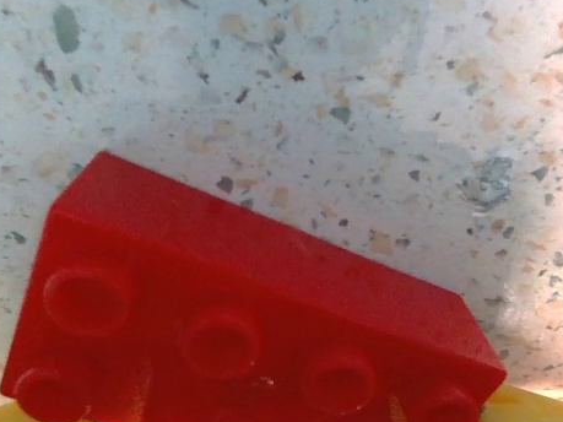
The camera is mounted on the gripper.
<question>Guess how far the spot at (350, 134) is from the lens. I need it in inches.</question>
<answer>2.7 in</answer>
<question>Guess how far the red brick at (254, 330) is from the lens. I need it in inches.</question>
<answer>2.3 in</answer>
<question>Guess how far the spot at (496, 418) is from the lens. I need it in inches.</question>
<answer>2.7 in</answer>
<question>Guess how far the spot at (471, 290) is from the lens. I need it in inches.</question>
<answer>3.2 in</answer>
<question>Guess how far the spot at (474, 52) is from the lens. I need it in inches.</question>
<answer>2.5 in</answer>
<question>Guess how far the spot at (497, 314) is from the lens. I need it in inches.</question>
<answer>3.3 in</answer>
